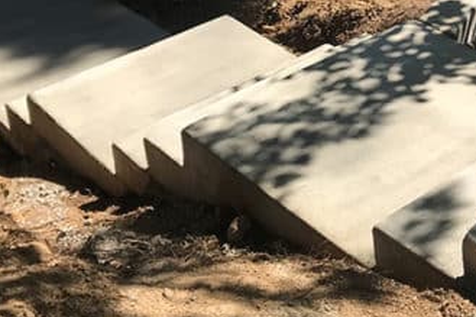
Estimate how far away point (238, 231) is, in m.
4.934
